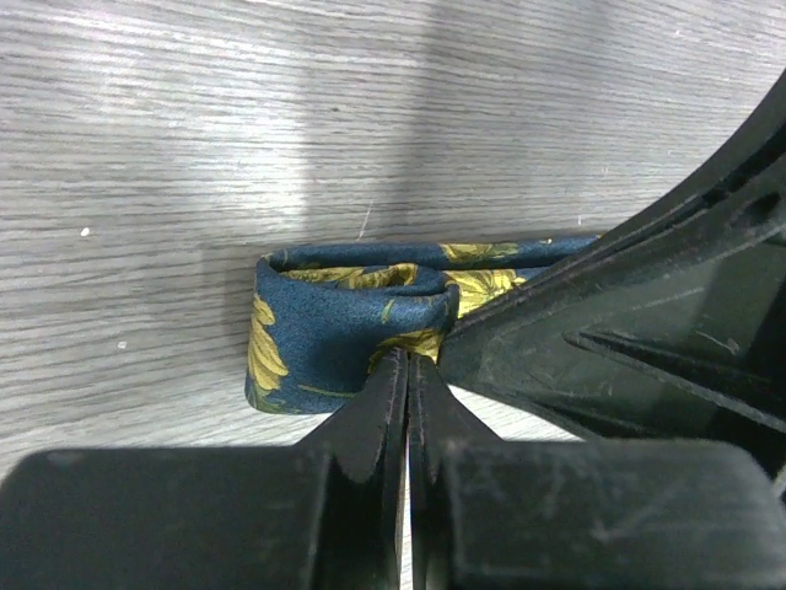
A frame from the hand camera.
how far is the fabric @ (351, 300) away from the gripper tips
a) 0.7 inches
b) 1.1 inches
b)
